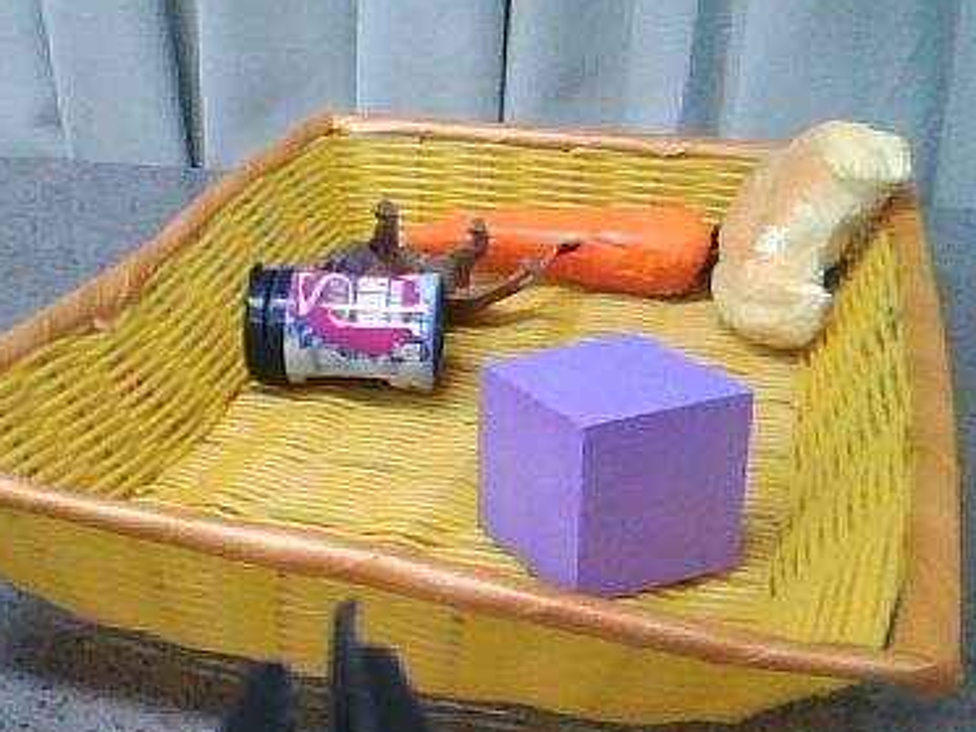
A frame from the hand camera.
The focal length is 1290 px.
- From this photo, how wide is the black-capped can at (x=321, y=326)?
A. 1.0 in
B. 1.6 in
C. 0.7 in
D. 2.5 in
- B.
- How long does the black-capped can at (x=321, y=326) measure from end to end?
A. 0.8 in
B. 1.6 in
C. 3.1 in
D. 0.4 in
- C.
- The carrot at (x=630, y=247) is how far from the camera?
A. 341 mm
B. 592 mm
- B.
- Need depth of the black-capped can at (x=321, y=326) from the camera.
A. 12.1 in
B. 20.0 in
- B.
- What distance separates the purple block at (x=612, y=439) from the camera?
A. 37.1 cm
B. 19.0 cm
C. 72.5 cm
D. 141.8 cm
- A.
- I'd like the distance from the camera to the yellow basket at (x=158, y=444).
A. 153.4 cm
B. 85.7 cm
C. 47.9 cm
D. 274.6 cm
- C.
